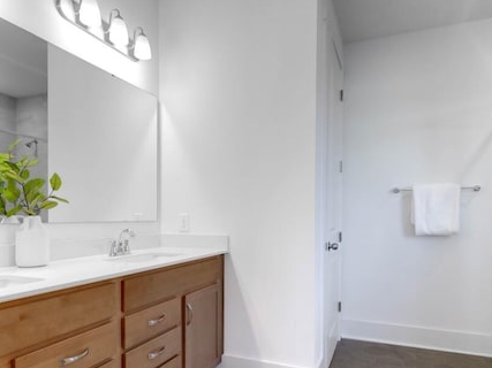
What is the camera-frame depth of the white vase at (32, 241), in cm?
156.7
